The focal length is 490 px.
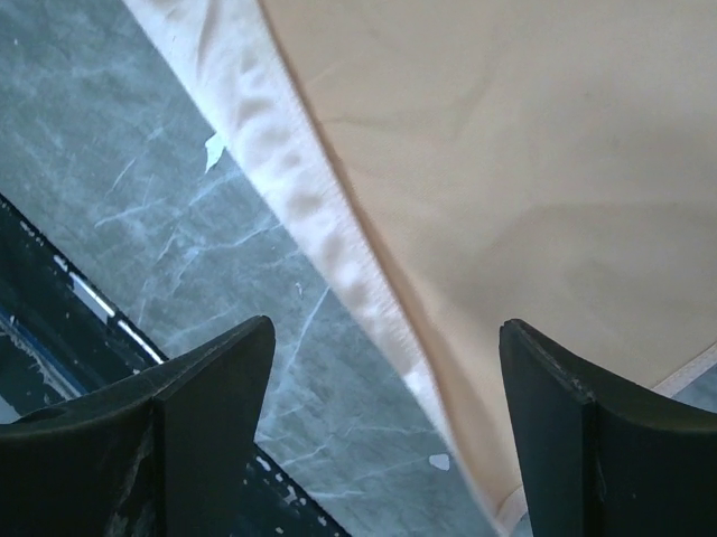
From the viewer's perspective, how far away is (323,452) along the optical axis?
0.815 ft

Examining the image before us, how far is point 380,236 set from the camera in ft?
0.680

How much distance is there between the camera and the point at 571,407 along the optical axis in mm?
82

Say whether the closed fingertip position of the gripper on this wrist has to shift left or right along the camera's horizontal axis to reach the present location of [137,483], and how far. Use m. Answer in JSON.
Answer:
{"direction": "left", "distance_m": 0.043}

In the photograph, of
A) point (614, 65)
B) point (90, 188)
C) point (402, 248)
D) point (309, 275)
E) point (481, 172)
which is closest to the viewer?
point (614, 65)

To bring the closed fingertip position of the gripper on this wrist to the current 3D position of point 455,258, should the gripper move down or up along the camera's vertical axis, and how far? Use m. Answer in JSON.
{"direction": "up", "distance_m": 0.022}

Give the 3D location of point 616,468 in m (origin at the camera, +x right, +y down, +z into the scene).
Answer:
(0.036, 0.028, 0.065)

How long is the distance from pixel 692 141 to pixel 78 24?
27.2 centimetres

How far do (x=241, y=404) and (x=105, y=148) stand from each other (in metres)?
0.189

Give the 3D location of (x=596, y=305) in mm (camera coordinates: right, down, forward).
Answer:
(91, 14, 178)

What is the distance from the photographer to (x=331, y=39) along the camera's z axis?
19.5cm

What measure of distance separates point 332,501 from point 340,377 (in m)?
0.073

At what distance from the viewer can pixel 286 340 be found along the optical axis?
240 mm

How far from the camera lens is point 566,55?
16.2cm

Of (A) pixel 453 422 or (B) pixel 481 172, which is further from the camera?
(A) pixel 453 422

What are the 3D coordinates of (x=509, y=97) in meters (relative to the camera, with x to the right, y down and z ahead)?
(0.055, -0.063, 0.173)

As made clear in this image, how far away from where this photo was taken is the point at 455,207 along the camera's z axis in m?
0.191

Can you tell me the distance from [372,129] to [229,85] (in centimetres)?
7.0

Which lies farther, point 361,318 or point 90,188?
point 90,188

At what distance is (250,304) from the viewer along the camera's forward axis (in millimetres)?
243

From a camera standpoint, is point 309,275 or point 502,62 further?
point 309,275

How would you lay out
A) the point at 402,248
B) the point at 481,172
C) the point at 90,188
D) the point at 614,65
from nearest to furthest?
the point at 614,65 → the point at 481,172 → the point at 402,248 → the point at 90,188

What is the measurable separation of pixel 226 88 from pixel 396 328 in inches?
5.08

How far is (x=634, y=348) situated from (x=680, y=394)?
0.025 m

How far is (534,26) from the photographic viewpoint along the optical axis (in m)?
0.164

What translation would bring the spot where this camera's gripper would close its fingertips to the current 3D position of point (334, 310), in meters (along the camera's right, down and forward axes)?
(-0.019, 0.001, 0.076)

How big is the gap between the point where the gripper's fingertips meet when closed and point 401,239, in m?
0.063
